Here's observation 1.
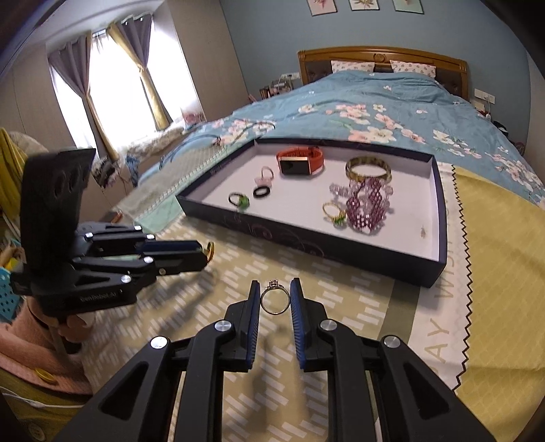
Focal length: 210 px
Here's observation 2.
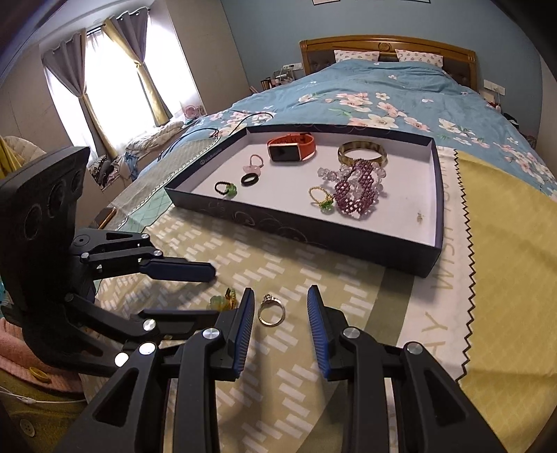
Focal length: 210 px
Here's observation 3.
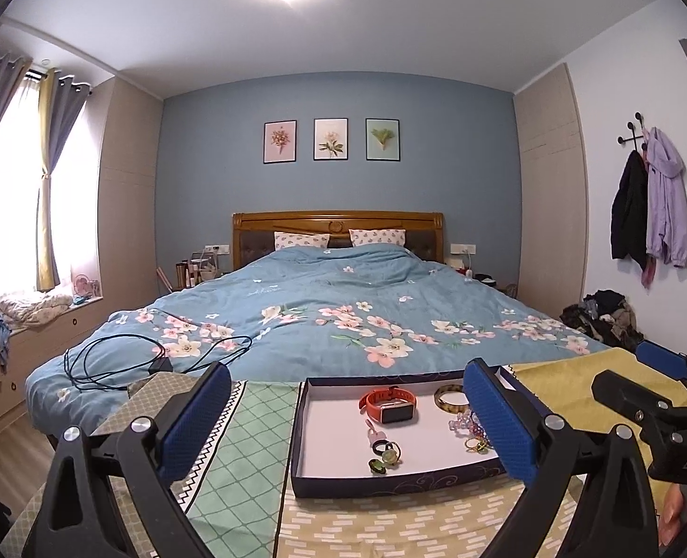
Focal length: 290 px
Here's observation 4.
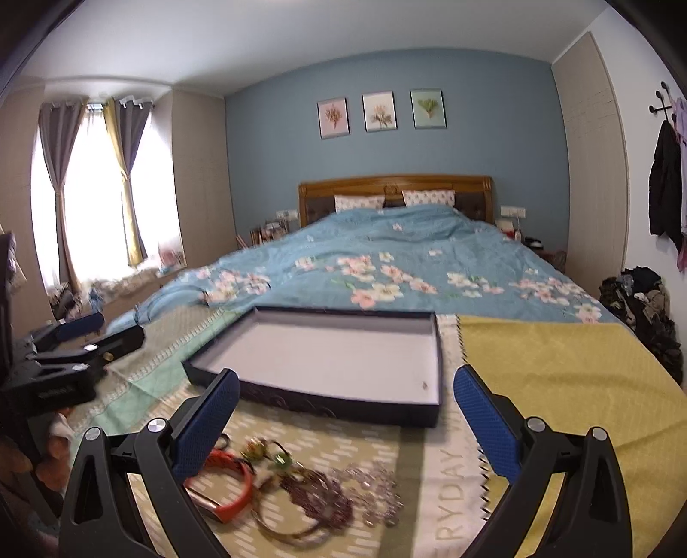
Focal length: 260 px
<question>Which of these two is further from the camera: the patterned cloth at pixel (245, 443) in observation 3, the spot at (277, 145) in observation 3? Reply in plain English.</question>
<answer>The spot at (277, 145) in observation 3 is more distant.</answer>
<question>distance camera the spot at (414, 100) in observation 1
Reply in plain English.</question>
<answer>About 2.9 feet from the camera.</answer>
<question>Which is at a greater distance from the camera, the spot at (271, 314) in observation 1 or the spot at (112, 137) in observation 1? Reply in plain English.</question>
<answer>My answer is the spot at (112, 137) in observation 1.</answer>
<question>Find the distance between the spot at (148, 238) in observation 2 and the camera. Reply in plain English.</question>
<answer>Roughly 0.5 feet.</answer>
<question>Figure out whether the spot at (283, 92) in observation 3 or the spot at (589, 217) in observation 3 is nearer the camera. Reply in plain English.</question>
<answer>The spot at (589, 217) in observation 3, I think.</answer>
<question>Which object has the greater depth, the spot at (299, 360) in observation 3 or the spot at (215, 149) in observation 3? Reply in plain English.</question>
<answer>That's the spot at (215, 149) in observation 3.</answer>
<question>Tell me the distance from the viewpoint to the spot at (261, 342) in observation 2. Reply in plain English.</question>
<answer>The depth is 0.4 feet.</answer>
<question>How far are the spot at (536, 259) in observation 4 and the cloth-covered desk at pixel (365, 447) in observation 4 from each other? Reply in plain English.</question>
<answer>Close to 3.9 feet.</answer>
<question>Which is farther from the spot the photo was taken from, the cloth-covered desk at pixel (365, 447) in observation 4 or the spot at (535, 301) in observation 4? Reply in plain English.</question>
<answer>The more distant is the spot at (535, 301) in observation 4.</answer>
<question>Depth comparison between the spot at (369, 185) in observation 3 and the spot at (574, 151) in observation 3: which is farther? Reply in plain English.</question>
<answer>The spot at (369, 185) in observation 3 is further.</answer>
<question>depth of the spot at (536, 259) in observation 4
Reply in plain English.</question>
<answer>Somewhere near 3.2 feet.</answer>
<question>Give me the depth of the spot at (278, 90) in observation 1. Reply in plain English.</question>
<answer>6.8 feet from the camera.</answer>
